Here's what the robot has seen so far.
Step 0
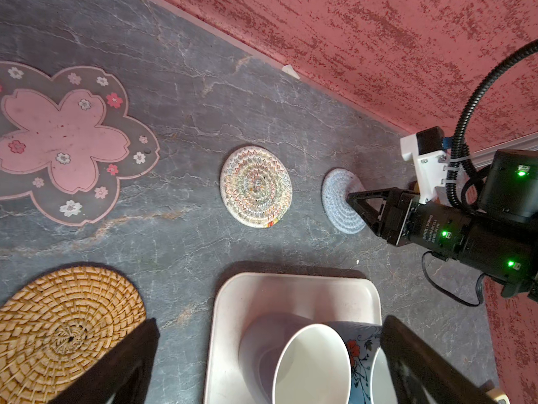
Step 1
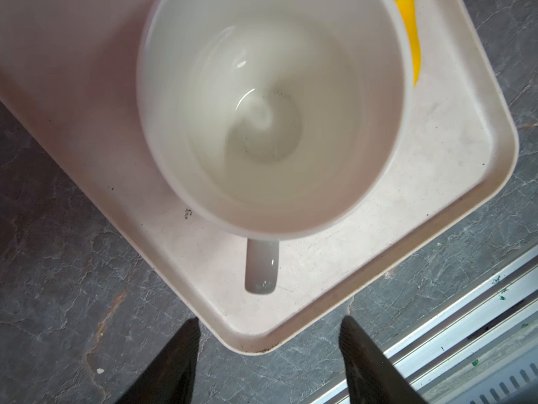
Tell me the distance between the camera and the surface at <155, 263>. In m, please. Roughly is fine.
0.18

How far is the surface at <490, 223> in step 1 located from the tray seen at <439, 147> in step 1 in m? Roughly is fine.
0.08

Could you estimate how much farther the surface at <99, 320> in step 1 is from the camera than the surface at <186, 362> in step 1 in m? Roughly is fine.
0.12

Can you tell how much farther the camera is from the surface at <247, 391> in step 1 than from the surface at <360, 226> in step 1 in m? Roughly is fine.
0.04

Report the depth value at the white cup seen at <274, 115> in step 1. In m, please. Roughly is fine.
0.16

